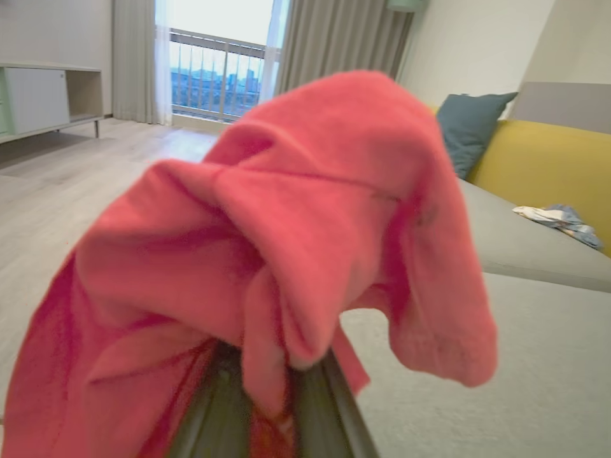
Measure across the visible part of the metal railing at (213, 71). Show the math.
True size: about 90.4 cm
Edges: (205, 118), (219, 37)
Size in the image = sqrt((219 - 205)^2 + (118 - 37)^2) = 82 px
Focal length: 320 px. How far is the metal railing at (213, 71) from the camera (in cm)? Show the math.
Depth = focal length * true size / size in the image = 320 * 90.4 / 82 = 352.8 cm
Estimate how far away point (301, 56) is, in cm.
354.7
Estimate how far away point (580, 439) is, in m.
0.253
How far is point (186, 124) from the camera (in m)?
3.668
